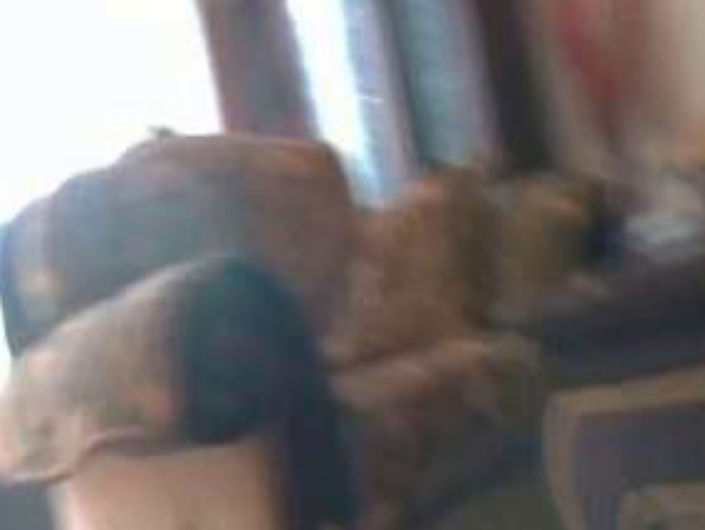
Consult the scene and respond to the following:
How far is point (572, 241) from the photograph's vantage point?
174.9 cm

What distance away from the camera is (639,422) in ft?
3.016

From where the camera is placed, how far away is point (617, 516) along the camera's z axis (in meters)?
0.935

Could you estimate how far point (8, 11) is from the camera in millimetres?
3729

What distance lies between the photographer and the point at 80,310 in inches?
62.62

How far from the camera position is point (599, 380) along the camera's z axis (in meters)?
0.948

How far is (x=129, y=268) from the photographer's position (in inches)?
64.52
